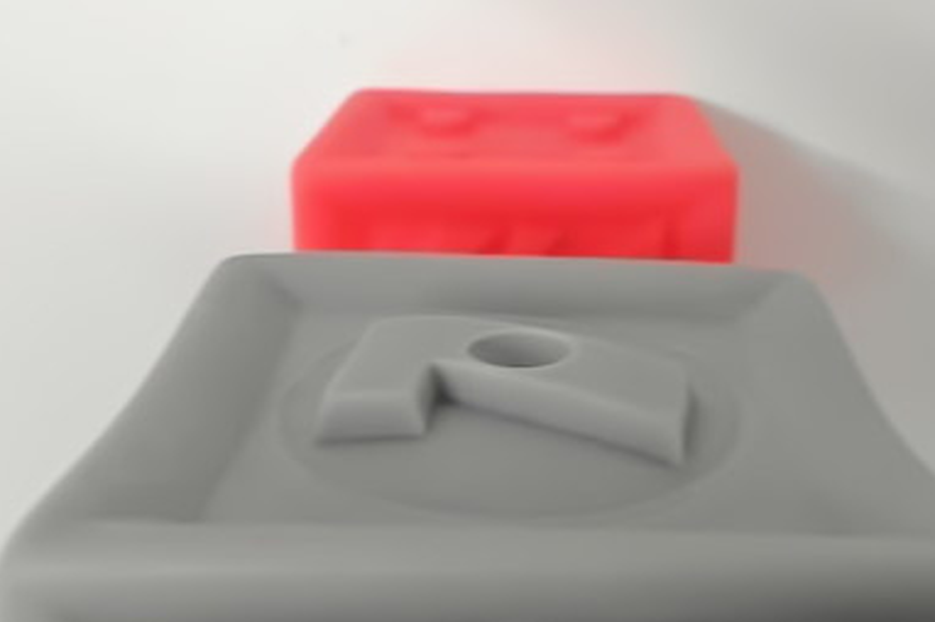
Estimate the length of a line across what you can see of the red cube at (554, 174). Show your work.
Actual size ≈ 5.2 cm
Edge pixels: (295, 166), (735, 180)
Apparent size = sqrt((735 - 295)^2 + (180 - 166)^2) = 440 px
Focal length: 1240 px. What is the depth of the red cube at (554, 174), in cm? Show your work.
Distance = focal length * actual size / apparent size = 1240 * 5.2 / 440 = 14.7 cm
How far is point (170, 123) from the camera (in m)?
0.195
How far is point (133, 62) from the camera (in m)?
0.193
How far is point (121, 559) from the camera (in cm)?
7.0
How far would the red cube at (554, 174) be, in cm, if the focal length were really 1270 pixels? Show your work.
Distance = focal length * actual size / apparent size = 1270 * 5.2 / 440 = 15.0 cm
